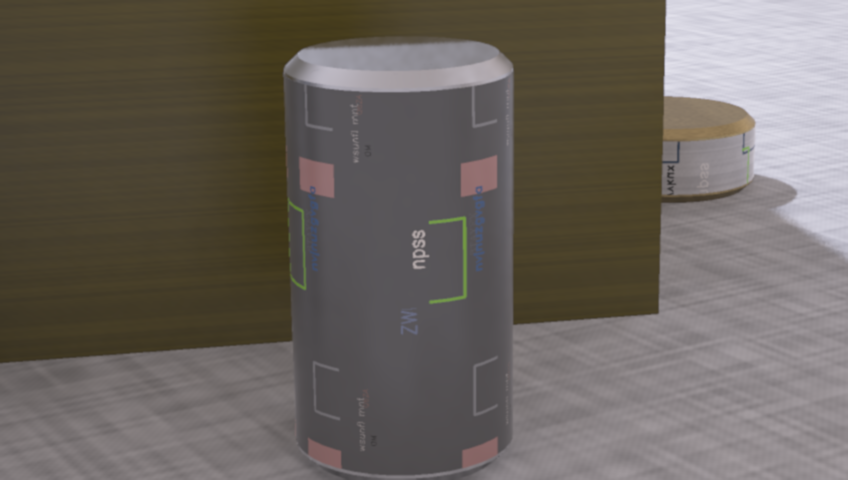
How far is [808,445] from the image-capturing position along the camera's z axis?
54.7 centimetres

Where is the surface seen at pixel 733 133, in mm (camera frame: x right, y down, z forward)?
(143, -49, 826)

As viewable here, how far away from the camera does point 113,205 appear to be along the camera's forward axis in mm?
620

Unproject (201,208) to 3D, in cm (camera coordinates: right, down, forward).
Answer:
(-7.8, -1.1, 62.6)

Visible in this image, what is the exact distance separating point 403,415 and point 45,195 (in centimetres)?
17.4

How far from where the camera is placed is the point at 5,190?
0.61 metres

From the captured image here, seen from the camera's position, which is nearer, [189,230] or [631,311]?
[189,230]

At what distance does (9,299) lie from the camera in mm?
622

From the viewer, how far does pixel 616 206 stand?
65.6 centimetres

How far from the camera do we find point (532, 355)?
0.63m

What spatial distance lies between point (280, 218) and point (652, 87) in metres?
0.14

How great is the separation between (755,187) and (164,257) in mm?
338

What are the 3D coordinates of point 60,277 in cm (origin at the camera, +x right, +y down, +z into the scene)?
(-12.6, 1.3, 62.3)

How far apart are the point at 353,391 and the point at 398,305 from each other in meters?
0.03

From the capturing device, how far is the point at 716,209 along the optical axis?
81.7 cm

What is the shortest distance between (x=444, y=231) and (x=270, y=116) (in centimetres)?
14.3

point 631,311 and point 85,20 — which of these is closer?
point 85,20

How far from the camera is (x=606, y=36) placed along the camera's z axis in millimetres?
638

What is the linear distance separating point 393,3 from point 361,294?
0.501 feet

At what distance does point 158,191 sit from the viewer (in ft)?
2.04
